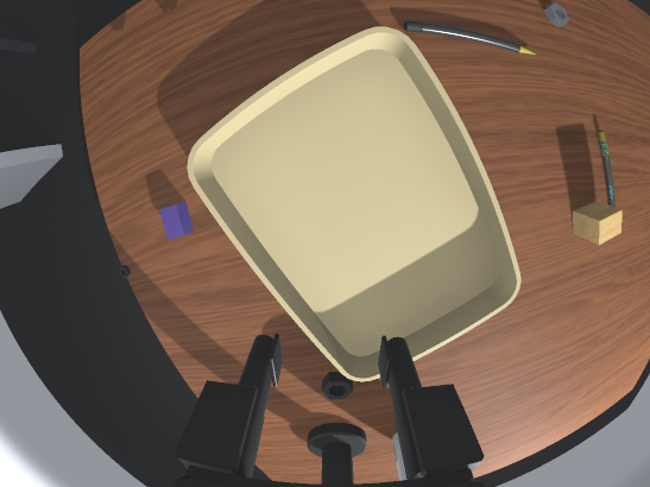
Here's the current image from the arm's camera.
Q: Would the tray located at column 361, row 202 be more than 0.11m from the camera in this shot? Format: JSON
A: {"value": true}
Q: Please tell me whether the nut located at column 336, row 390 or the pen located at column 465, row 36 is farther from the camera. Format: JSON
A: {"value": "nut"}
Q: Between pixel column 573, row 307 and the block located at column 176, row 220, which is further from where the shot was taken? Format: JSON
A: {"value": "pixel column 573, row 307"}
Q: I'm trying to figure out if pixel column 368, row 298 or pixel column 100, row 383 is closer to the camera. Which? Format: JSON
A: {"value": "pixel column 368, row 298"}
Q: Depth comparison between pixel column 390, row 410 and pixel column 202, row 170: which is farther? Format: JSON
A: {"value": "pixel column 390, row 410"}
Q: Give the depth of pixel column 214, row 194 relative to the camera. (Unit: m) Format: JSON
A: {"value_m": 0.207}
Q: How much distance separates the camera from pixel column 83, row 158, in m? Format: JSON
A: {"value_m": 1.043}
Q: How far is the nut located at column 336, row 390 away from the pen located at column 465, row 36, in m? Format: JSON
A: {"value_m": 0.397}
